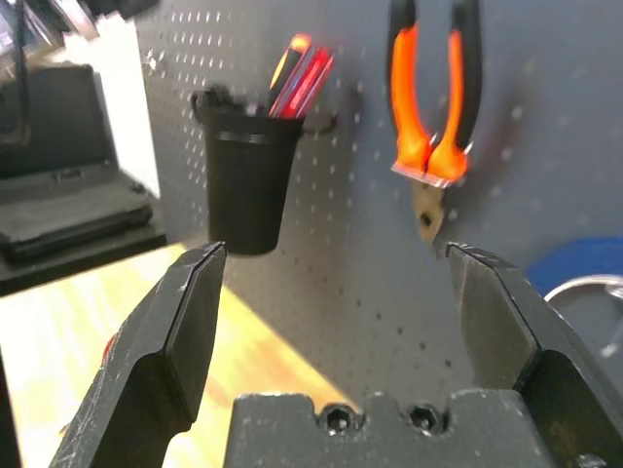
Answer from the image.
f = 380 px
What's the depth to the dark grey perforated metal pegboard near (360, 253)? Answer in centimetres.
35.4cm
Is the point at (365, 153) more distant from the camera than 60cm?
No
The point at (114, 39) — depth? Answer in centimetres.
104.6cm
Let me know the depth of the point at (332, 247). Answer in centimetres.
38.4cm
